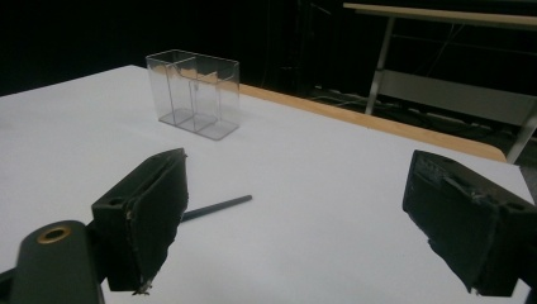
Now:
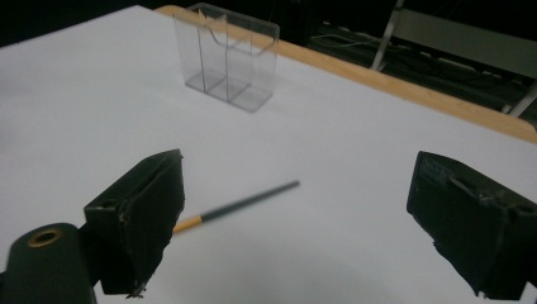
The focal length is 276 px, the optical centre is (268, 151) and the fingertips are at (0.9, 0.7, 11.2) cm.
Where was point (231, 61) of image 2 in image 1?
[198, 99]
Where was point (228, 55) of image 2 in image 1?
[195, 93]
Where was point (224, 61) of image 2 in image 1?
[191, 99]
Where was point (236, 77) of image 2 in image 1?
[204, 113]
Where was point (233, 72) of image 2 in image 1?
[201, 108]
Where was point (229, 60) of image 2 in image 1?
[197, 98]
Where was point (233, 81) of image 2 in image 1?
[202, 117]
